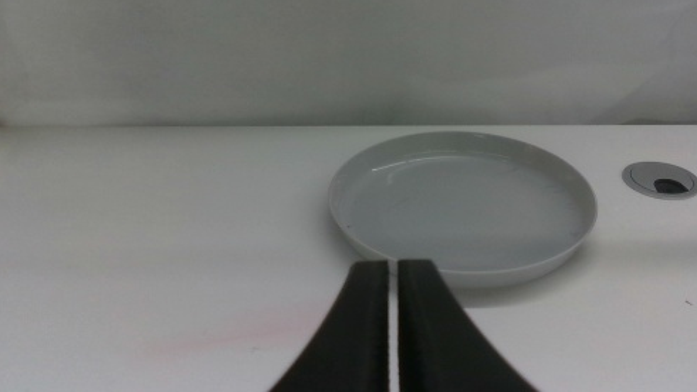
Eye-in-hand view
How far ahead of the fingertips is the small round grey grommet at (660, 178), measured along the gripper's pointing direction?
36.2 cm
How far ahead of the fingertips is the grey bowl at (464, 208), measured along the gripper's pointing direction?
31.4 cm
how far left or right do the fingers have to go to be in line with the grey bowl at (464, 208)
Right: 5.8 cm
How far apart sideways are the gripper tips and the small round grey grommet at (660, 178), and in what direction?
Right: 21.7 cm
